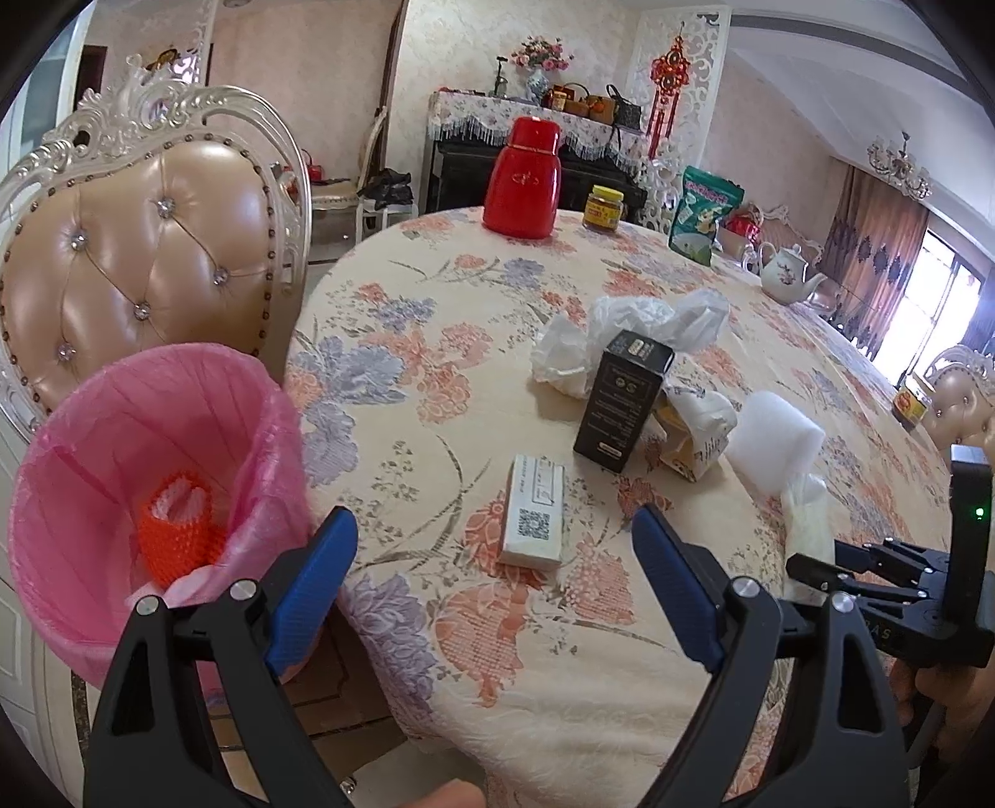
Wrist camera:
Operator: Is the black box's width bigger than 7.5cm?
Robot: No.
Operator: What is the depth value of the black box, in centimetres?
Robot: Roughly 20.5cm.
